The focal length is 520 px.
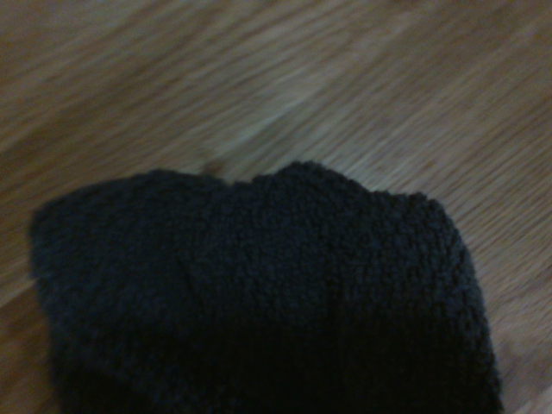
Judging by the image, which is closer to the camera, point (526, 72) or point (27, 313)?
point (27, 313)

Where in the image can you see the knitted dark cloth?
(260, 294)

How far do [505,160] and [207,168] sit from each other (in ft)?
0.432

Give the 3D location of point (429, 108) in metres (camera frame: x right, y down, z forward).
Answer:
(0.068, -0.042, 0.234)

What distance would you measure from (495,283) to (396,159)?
68mm

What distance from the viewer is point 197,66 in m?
0.230

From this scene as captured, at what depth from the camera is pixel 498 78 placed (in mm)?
238

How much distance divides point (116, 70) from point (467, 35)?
15.7 centimetres

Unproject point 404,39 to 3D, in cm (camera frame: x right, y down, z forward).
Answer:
(5.7, -7.3, 23.7)

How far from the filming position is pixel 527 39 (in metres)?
0.241

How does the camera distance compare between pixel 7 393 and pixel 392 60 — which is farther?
pixel 392 60

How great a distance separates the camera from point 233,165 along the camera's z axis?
0.740 feet

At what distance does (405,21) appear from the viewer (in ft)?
0.781

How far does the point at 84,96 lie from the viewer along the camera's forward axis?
22.5 centimetres

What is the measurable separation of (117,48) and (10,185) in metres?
0.073

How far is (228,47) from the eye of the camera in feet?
0.760

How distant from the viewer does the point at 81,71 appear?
8.90 inches
